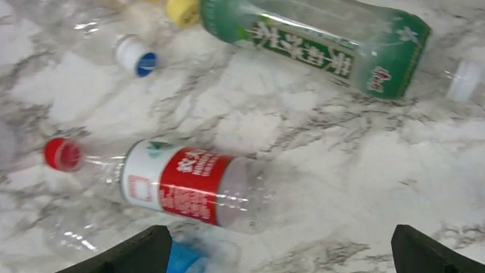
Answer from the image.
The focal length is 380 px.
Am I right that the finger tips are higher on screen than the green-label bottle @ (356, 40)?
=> no
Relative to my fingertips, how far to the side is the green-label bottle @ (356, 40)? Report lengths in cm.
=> right by 5.2
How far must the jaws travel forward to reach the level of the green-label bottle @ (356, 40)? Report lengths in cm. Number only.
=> 16.8
